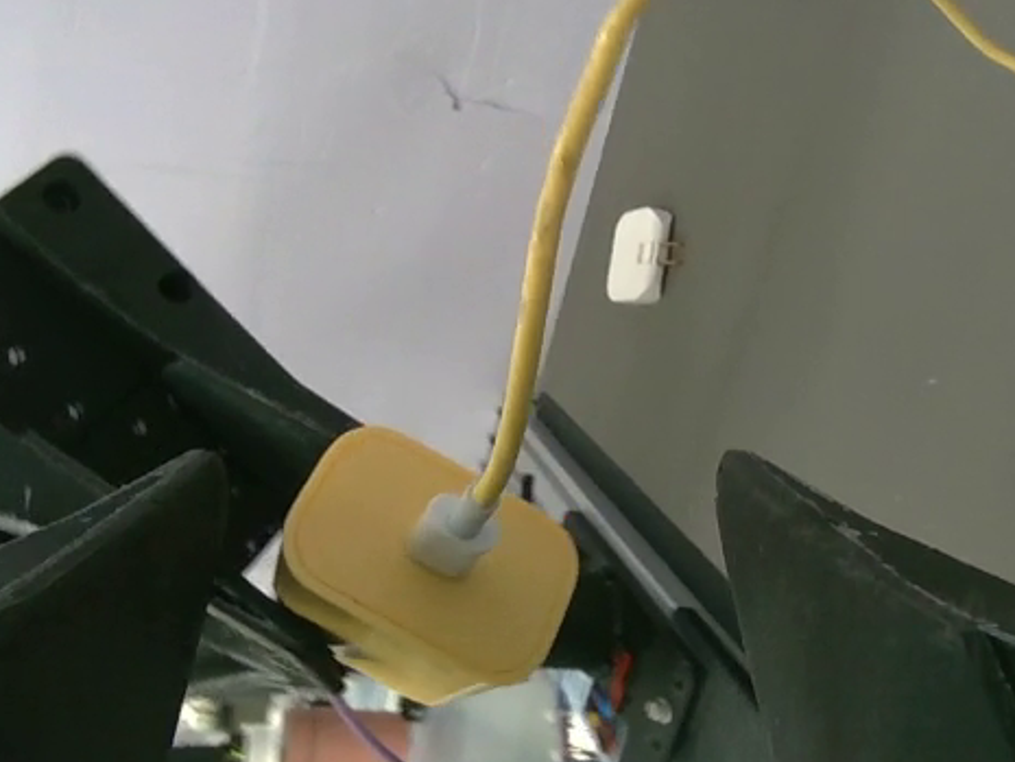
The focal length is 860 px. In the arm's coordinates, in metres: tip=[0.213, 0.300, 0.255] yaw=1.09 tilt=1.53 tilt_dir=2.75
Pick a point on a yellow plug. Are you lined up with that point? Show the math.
Yellow plug: at (437, 638)
Where the gripper would land if it went straight down: right of the image
Offset right in the image ≈ 0.008 m, ignoring height (the point only appears left of the landing spot because of the viewpoint)
Offset up in the image ≈ -0.032 m
Image right, in the arm's axes = (cos(yaw), sin(yaw)) = (cos(1.09), sin(1.09)) = (0.462, 0.887)
Image up, in the arm's axes = (-sin(yaw), cos(yaw)) = (-0.887, 0.462)
Move = offset right × image right + offset up × image up = 0.008 × (0.462, 0.887) + (-0.032) × (-0.887, 0.462) = (0.032, -0.008) m
Goal = tip + move = (0.213, 0.300) + (0.032, -0.008) = (0.245, 0.292) m
Distance to move = √(0.032² + (-0.008)²) = 0.033 m
Lined up (within 0.02 m)? 0.033 ≥ 0.02, so no
